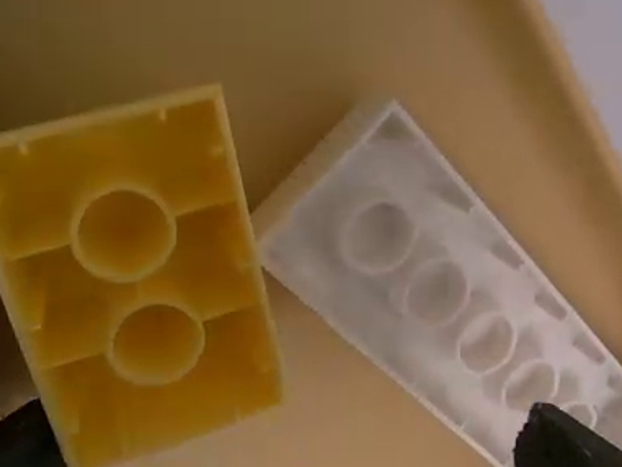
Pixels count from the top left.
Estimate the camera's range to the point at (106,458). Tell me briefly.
That's 3.4 in.

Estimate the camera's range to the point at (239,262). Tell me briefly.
That's 3.5 in.

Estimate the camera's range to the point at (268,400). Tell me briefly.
That's 3.7 in.

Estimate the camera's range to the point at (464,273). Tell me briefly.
That's 4.4 in.

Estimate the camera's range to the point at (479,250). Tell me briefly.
That's 4.4 in.

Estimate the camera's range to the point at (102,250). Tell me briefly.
That's 3.2 in.

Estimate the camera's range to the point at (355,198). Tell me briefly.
I'd say 4.0 in.

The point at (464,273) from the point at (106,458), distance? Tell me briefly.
Roughly 2.6 in.

